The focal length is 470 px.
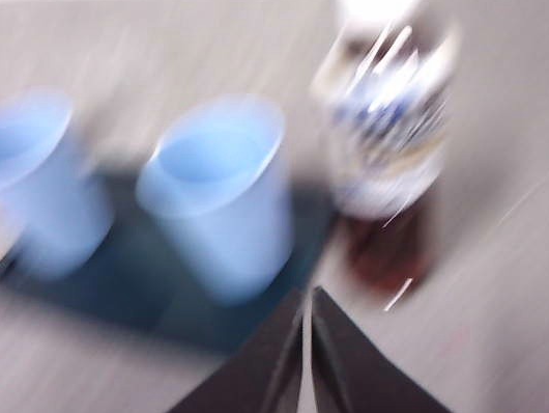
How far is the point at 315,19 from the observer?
641 mm

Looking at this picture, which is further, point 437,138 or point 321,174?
point 321,174

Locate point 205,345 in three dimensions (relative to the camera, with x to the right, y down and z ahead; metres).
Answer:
(-0.047, 0.095, 0.330)

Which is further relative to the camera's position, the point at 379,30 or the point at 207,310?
the point at 207,310

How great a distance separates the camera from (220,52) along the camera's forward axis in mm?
628

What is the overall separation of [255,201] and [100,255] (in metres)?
0.185

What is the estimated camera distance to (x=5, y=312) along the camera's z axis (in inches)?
15.29

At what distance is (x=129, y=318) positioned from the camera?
35.8cm

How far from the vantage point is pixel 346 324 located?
9.9 cm

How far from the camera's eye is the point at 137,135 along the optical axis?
20.90 inches

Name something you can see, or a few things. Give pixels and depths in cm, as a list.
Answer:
- dark bottle (384,140): 22.1 cm
- cup (219,187): 35.1 cm

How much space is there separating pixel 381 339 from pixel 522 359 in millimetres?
86

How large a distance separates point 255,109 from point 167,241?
0.197m

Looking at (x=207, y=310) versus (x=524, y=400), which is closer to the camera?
(x=524, y=400)

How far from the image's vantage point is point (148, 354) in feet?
1.104

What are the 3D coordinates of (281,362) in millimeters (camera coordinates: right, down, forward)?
(1, 28, 85)

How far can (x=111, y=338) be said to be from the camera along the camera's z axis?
0.352 meters
